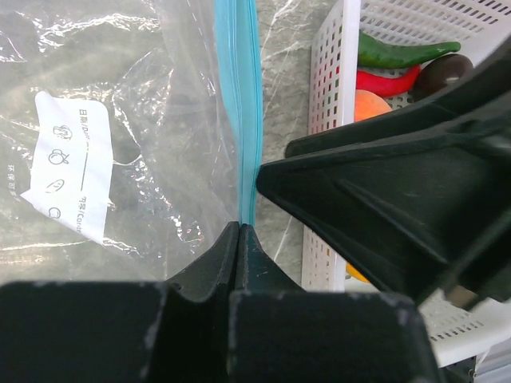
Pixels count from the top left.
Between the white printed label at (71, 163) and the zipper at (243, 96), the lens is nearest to the zipper.
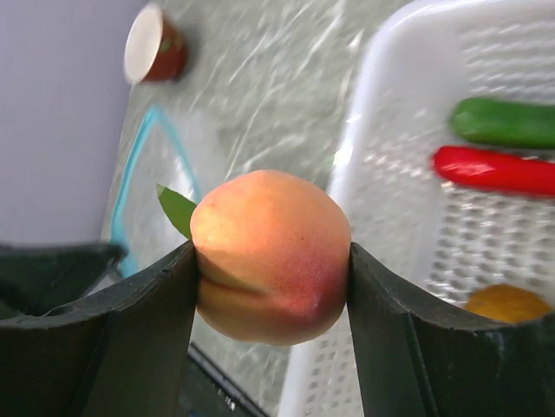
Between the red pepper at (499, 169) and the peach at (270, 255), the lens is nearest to the peach.
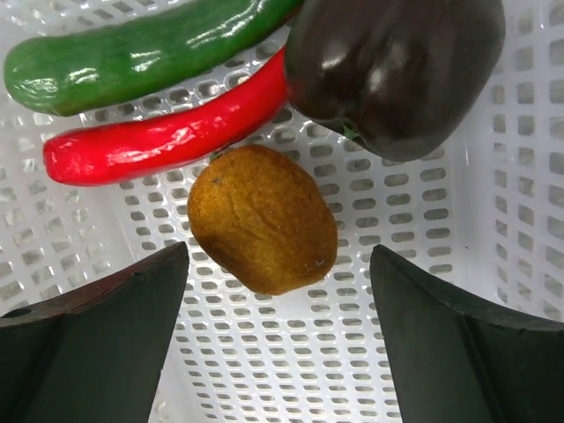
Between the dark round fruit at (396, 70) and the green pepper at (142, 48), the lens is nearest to the dark round fruit.
